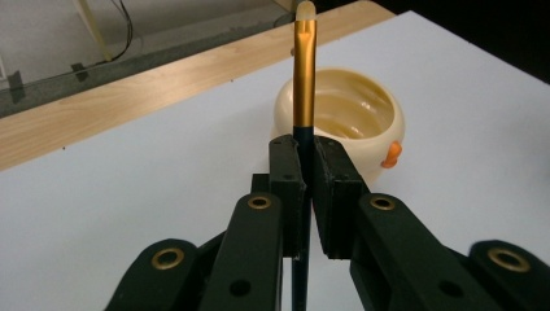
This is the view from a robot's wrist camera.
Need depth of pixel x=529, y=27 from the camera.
Approx. 0.821 metres.

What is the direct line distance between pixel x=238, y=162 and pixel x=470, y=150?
Approx. 0.273 metres.

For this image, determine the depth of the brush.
Approx. 0.093 metres.

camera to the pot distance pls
Approx. 0.255 metres.

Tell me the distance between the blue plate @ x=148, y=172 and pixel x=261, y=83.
Blue plate not visible.

